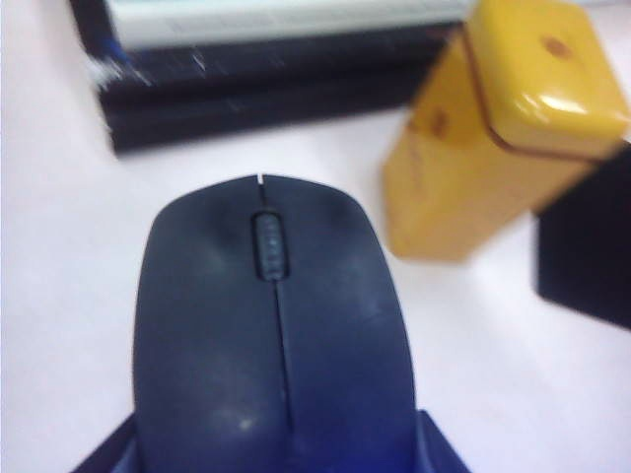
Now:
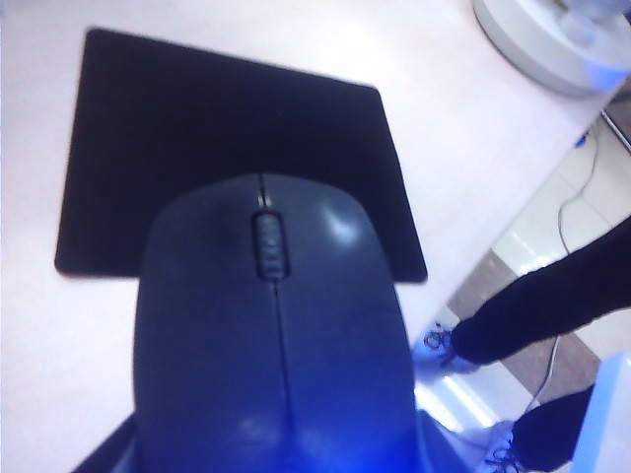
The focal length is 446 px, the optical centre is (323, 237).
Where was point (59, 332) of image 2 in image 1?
[541, 339]
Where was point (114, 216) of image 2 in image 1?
[567, 261]
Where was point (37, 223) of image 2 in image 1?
[520, 253]
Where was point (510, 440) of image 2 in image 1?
out of view
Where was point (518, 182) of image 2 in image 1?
out of view
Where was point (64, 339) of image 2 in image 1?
[544, 345]
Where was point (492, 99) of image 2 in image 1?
out of view
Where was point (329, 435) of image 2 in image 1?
moved
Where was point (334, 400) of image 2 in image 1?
moved
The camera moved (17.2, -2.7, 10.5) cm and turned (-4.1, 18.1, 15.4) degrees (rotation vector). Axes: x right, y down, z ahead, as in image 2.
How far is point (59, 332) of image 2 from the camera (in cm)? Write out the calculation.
In image 1: (541, 339)
Lens distortion: small
Corrected for the turn = (541, 339) rotated by (4.1, -18.1, -15.4) degrees = (398, 261)
Shift in x = 398 - 59 = 339 px
Pixels from centre = 398 - 323 = 75 px
Depth = (focal length * move right - pixels from centre * move ahead) / shift = (446 * 17.2 - 75 * 10.5) / 339 = (7671.2 - 787.5) / 339 = 6883.7 / 339 = 20.3 cm
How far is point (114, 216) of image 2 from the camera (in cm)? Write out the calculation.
In image 1: (567, 261)
Lens distortion: small
Corrected for the turn = (567, 261) rotated by (4.1, -18.1, -15.4) degrees = (402, 187)
Shift in x = 402 - 114 = 288 px
Pixels from centre = 402 - 323 = 79 px
Depth = (focal length * move right - pixels from centre * move ahead) / shift = (446 * 17.2 - 79 * 10.5) / 288 = (7671.2 - 829.5) / 288 = 6841.7 / 288 = 23.8 cm
